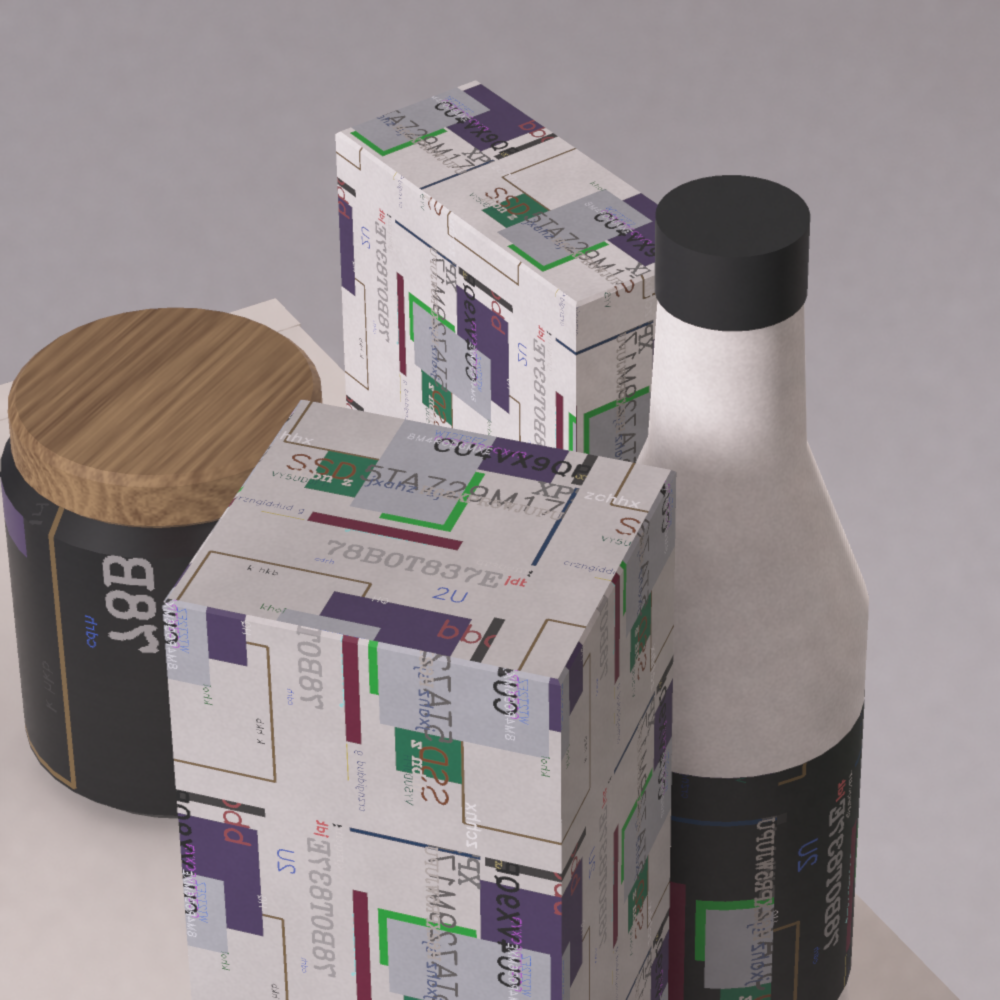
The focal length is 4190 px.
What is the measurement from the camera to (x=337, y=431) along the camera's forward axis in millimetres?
807

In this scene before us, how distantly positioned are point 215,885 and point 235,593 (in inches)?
2.65

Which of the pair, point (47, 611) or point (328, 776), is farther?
point (47, 611)

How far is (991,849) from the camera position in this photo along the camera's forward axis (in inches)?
104.69

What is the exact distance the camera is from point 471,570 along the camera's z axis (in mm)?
770

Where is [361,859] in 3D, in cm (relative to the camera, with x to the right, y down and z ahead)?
(-2.6, 6.7, 78.4)

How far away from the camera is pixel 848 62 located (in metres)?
3.469

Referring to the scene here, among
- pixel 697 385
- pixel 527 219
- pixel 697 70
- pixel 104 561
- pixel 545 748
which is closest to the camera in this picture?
pixel 545 748

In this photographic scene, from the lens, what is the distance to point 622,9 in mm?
3546

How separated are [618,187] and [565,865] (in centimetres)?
20.1

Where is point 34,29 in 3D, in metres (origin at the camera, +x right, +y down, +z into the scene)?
(-0.392, -0.397, 3.530)

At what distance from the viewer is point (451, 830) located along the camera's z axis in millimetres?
772

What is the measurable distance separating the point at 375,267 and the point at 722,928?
6.91 inches

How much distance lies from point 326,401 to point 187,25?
240.4 cm

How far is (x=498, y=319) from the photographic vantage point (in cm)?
91.0

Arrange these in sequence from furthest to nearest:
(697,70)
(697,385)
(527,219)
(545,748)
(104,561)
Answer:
(697,70)
(104,561)
(527,219)
(697,385)
(545,748)

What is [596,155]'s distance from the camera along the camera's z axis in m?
3.353

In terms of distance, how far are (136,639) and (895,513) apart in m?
2.005

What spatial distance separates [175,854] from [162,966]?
4.0cm

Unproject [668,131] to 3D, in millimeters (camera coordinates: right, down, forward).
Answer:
(136, -298, 3382)

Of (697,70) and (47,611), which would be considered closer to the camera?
(47,611)

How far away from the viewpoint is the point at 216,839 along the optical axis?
2.604 feet

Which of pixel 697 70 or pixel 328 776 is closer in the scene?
pixel 328 776
